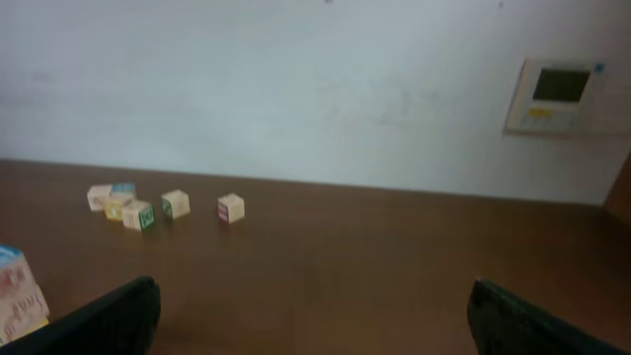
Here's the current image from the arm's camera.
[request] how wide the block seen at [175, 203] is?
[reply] Roughly 4cm.
